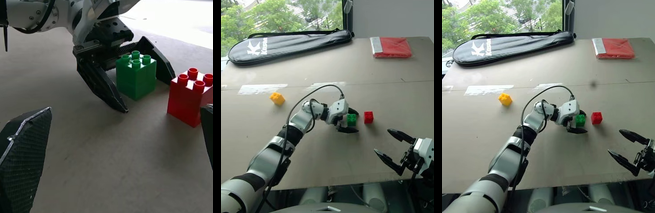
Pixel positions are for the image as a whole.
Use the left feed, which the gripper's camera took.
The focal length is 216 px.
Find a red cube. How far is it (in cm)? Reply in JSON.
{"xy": [192, 96], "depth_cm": 17.8}
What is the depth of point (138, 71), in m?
0.208
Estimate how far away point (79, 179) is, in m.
0.156
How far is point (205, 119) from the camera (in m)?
0.095
